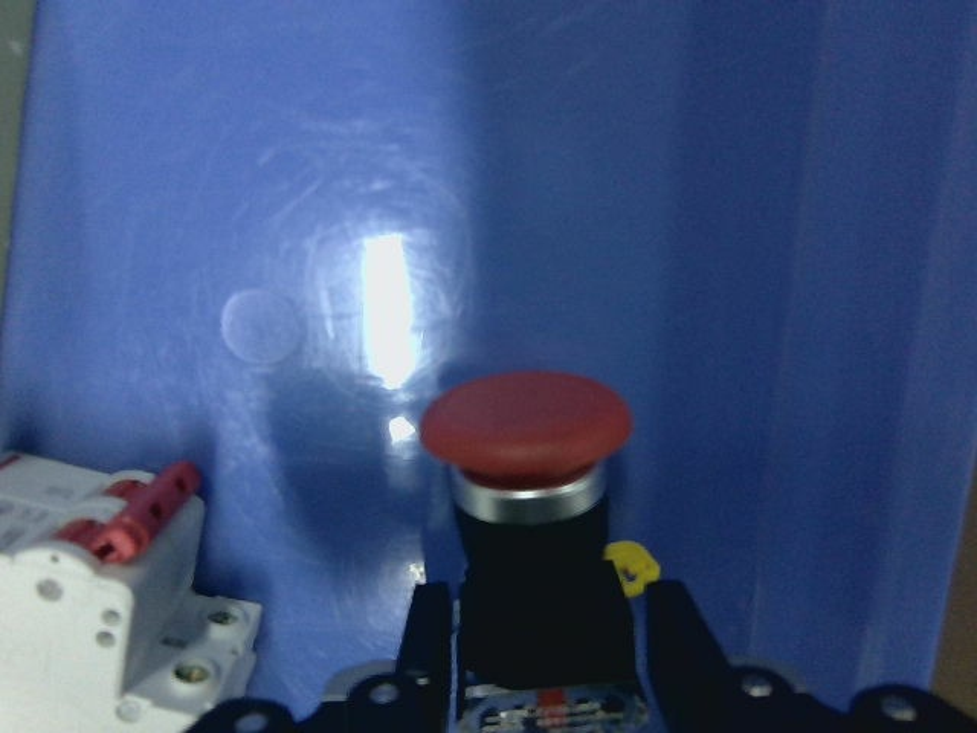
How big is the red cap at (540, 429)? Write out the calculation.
Real span ≈ 4.0 cm
Edge pixels: (422, 429), (631, 429)
Span in the image = 631 - 422 = 209 px
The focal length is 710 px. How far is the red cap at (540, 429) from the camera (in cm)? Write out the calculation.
Distance = focal length × real span / span in the image = 710 × 4.0 / 209 = 13.6 cm
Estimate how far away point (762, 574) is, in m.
0.160
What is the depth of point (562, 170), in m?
0.137
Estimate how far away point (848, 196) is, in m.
0.131
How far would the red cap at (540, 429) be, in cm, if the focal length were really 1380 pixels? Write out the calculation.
Distance = focal length × real span / span in the image = 1380 × 4.0 / 209 = 26.4 cm
